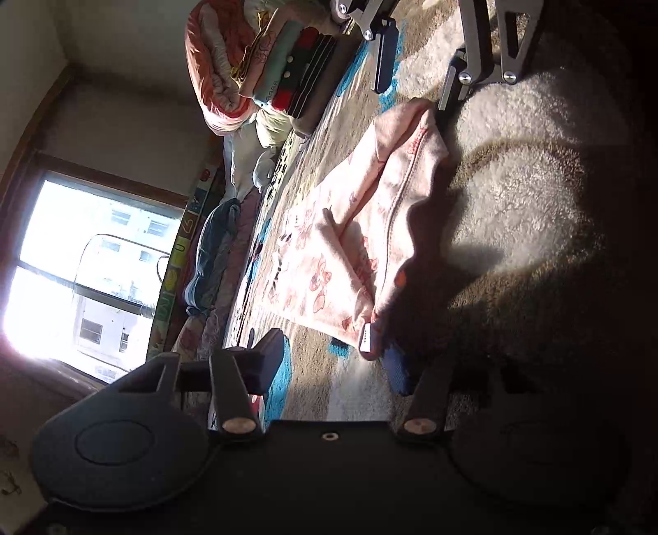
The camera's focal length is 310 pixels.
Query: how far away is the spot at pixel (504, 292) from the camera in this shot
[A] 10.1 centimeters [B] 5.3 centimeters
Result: A
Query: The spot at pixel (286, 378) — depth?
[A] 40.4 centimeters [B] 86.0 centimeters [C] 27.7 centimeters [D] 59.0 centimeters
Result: C
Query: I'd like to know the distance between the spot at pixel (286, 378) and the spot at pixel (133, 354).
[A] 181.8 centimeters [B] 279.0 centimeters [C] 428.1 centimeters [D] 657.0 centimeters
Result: A
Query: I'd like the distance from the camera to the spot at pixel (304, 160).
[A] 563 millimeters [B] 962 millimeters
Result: A
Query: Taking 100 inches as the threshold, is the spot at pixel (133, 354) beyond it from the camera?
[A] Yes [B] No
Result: B
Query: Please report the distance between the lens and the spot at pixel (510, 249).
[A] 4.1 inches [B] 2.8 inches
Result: A
